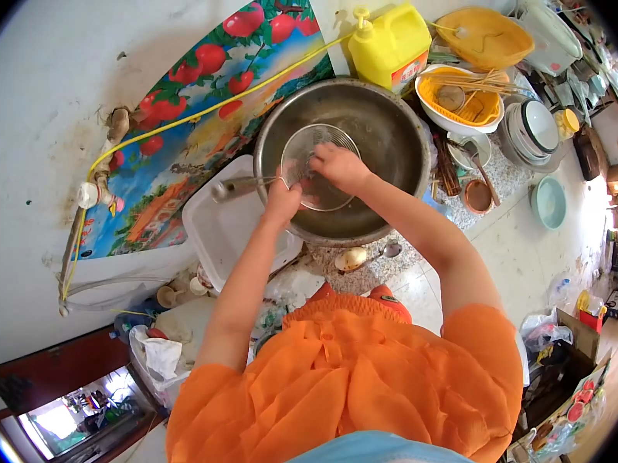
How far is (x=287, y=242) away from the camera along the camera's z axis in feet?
2.073

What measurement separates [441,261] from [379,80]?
453 millimetres

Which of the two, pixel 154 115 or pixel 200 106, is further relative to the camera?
pixel 200 106

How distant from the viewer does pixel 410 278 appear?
122.8 cm

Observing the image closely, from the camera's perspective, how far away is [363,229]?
552 mm

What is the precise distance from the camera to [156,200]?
0.599m

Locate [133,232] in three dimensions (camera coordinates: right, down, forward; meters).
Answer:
(-0.599, -0.001, 0.651)

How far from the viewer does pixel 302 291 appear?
1.402 meters

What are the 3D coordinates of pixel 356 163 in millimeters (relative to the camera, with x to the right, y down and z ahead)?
(84, -120, 399)

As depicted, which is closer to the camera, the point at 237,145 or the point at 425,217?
the point at 425,217

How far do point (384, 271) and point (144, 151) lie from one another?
0.661 meters

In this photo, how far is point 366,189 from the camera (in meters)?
0.395

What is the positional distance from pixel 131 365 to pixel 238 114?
3.311 m

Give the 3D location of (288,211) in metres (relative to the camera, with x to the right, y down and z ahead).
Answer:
(-0.033, -0.032, 0.389)

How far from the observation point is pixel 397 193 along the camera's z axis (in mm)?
358

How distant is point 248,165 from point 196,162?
0.494 ft

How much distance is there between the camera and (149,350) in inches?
39.48

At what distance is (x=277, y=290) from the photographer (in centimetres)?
130.4

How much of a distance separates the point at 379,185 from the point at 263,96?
0.349m

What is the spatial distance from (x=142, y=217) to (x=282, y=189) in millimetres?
541

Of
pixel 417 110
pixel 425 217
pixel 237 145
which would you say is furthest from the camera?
pixel 237 145

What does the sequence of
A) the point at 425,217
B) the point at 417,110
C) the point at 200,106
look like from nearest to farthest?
the point at 425,217, the point at 200,106, the point at 417,110

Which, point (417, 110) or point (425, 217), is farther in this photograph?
point (417, 110)
